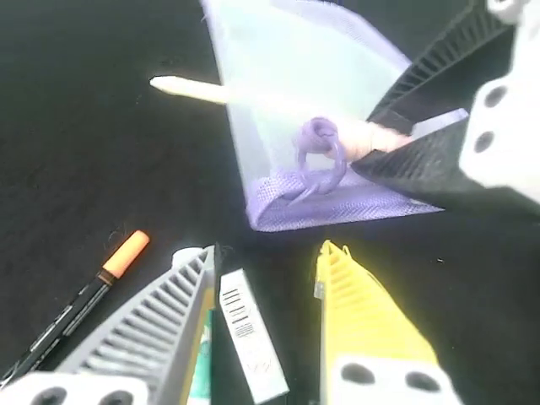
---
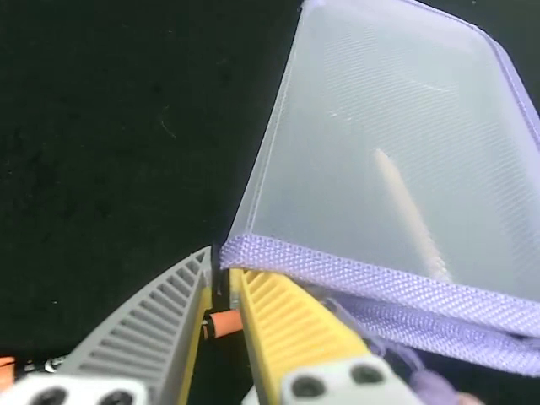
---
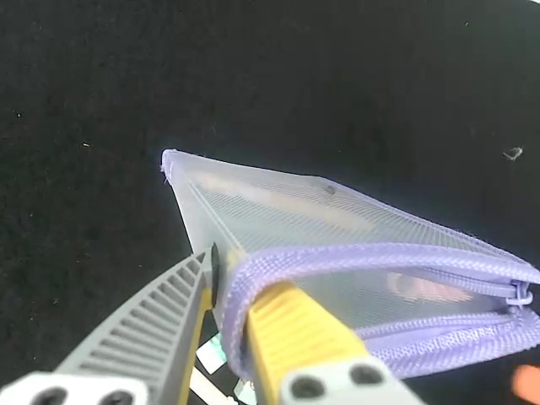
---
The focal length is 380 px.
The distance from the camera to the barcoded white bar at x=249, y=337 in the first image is 17.4cm.
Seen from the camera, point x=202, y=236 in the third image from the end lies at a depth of 22.2cm.
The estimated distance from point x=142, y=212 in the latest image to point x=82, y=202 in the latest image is 4.2cm.
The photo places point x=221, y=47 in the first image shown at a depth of 30.5cm.
